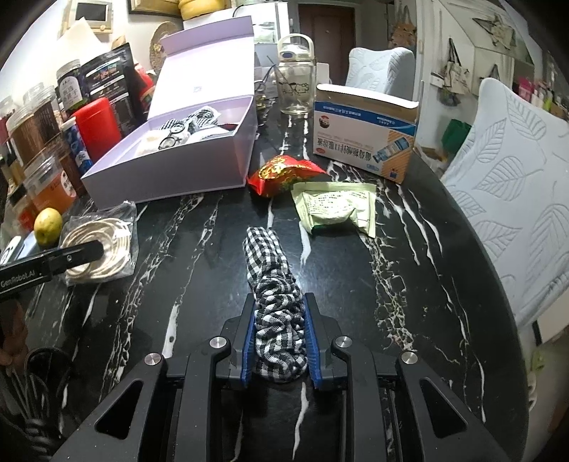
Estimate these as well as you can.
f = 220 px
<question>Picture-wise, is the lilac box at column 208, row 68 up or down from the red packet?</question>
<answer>up</answer>
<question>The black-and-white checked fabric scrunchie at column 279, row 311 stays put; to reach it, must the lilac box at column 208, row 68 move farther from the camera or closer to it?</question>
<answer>closer</answer>
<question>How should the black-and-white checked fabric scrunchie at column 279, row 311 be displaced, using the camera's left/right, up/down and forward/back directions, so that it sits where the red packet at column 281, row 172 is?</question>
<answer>right 0.1 cm / up 9.3 cm / forward 8.2 cm</answer>
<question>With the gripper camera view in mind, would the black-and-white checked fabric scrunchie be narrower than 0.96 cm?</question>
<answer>no</answer>
